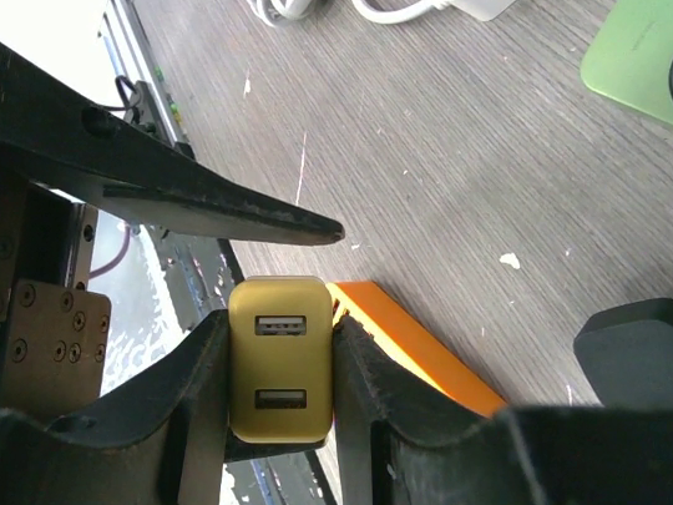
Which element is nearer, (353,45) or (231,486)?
(353,45)

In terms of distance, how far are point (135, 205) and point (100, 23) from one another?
755mm

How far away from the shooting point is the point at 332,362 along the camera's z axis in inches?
5.04

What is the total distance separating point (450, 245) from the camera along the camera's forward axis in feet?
0.94

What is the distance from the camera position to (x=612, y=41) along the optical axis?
0.20 metres

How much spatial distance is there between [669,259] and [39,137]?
0.706 feet

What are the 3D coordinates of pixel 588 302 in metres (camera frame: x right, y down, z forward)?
(0.104, 0.021, 0.233)

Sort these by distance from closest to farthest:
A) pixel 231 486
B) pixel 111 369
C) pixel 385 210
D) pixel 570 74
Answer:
pixel 570 74
pixel 385 210
pixel 231 486
pixel 111 369

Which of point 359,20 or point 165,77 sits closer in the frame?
point 359,20

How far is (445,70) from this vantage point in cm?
29.2

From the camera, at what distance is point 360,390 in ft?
0.30

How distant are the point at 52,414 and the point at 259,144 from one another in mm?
310

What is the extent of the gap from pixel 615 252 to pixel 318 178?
0.20m

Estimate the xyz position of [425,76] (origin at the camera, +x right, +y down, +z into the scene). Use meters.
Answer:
(0.048, -0.097, 0.303)

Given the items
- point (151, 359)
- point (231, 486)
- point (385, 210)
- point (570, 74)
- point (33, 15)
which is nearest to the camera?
point (570, 74)

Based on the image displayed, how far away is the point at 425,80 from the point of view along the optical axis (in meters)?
0.30

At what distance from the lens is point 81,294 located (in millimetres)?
162

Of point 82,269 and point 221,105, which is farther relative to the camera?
point 221,105

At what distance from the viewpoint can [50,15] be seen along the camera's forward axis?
717 mm

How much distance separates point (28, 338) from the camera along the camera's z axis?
138 millimetres

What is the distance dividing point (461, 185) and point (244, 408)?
0.630 feet

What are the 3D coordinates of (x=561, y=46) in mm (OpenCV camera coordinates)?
(98, -90, 245)

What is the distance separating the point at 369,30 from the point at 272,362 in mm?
268
